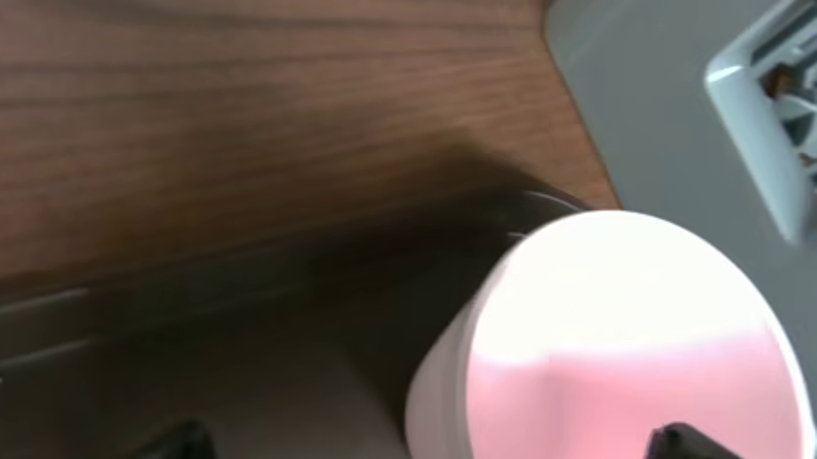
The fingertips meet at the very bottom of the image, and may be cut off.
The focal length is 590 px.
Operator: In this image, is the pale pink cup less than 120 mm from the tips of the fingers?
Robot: Yes.
